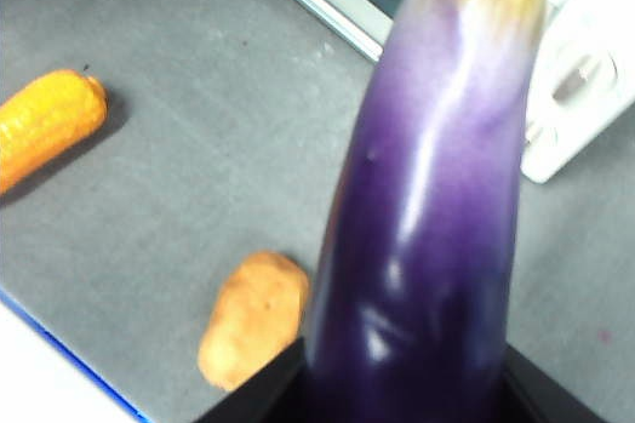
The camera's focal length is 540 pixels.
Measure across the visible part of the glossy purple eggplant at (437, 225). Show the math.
True size ≈ 3.2 cm
Opposite edges: (330, 215), (515, 233)
Size in the image = √((515 − 330)² + (233 − 215)²) = 186 px
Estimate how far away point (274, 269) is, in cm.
34.8
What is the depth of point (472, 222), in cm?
8.8
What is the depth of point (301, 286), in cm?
35.0
